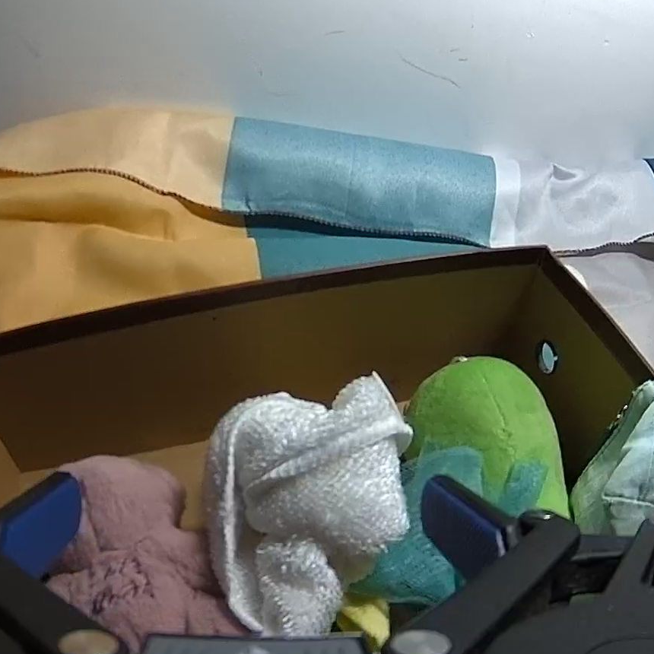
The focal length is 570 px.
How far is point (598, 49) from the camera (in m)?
0.41
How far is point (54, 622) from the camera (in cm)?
6.3
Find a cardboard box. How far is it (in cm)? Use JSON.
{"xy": [144, 381], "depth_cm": 28.7}
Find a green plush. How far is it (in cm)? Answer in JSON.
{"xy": [482, 401], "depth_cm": 25.8}
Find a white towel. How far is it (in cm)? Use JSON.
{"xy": [305, 497], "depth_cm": 17.9}
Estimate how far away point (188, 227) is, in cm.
43.7
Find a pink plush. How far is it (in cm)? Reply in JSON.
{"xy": [140, 573], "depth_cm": 18.8}
